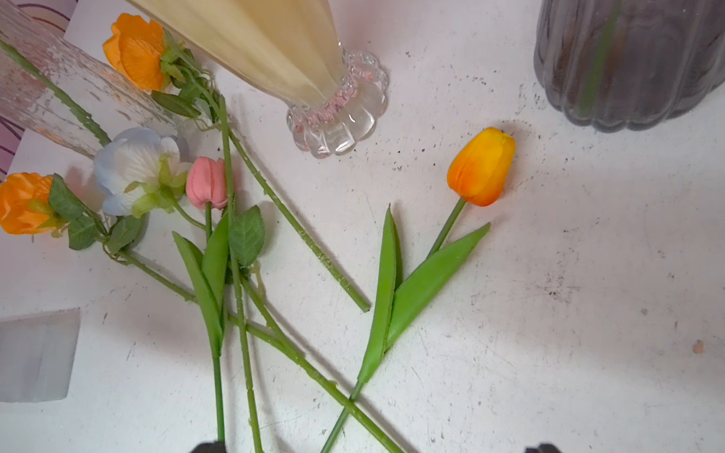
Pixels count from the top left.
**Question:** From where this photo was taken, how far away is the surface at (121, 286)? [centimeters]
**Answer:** approximately 38.4 centimeters

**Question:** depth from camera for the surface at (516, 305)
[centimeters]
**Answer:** approximately 21.7 centimeters

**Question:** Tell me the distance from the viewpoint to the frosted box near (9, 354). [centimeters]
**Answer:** approximately 39.0 centimeters

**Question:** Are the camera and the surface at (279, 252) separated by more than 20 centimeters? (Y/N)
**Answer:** Y

